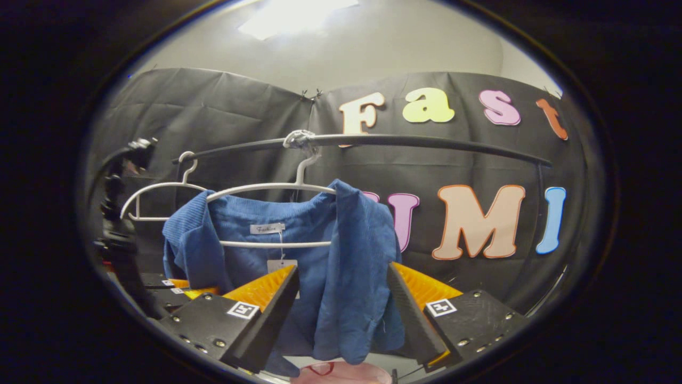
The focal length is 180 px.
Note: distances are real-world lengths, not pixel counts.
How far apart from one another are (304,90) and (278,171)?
79.4 cm

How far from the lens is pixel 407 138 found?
0.211 metres

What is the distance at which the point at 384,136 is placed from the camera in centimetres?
21.7

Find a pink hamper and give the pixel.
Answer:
(341, 374)

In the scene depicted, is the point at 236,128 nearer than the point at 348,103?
Yes

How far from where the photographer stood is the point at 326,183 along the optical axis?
82.7cm

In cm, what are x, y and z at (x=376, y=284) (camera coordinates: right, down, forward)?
(5.6, 16.5, 23.9)

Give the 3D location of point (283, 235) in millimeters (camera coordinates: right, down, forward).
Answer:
(-87, 65, 232)

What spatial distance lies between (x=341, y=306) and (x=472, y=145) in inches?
14.83

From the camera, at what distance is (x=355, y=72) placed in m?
0.872

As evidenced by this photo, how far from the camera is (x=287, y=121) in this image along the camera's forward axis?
883mm

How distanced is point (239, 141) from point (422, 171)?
81.3 centimetres

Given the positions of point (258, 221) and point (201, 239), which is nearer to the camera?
point (201, 239)

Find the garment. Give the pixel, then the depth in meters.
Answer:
(341, 266), 0.250 meters

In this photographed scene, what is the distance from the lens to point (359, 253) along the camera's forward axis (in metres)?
0.254

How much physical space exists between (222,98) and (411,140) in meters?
0.928

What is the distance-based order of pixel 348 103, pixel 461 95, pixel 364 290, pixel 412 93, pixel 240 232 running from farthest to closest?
pixel 348 103 → pixel 412 93 → pixel 461 95 → pixel 364 290 → pixel 240 232

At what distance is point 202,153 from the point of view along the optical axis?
0.864ft

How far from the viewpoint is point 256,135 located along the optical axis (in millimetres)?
723
